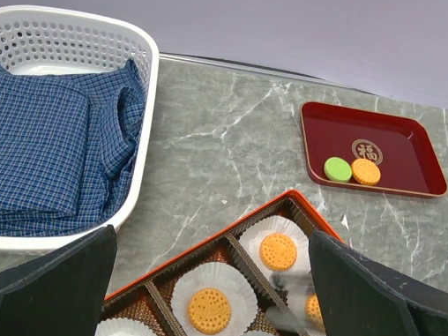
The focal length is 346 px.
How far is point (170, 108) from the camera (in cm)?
54.3
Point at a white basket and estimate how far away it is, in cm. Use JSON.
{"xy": [50, 34], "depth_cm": 49.8}
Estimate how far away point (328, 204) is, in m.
0.505
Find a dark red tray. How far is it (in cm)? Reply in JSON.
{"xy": [404, 150], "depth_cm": 59.7}
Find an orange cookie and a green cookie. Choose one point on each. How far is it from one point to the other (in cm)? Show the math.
Orange cookie: pixel (365, 172), depth ≈ 53.3 cm
Green cookie: pixel (339, 169), depth ≈ 53.0 cm
Offset across the image ≈ 4.3 cm
Depth offset = 53.3 − 53.0 = 0.3 cm
Distance = √(offset across the image² + depth offset²) = √(4.3² + 0.3²) = 4.3 cm
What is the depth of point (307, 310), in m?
0.403
